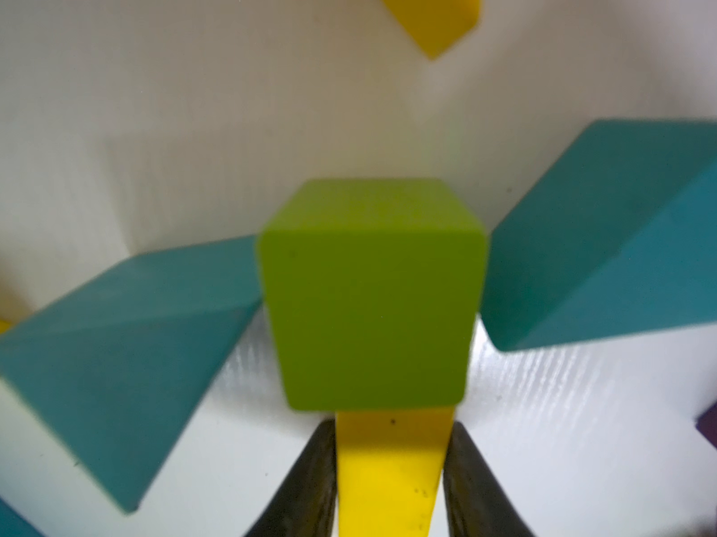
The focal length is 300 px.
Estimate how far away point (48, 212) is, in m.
0.062
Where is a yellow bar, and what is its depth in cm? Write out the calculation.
Pixel: (390, 446)
Opposite edges: (338, 474), (440, 472)
Size in the image = sqrt((440 - 338)**2 + (474 - 472)**2) = 102 px
Physical size ~ 2.8 cm
Distance from the camera = focal length * physical size / size in the image = 300 * 2.8 / 102 = 8.2 cm
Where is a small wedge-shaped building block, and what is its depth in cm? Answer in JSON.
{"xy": [663, 232], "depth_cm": 3.9}
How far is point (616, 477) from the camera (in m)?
0.117
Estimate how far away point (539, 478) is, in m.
0.114
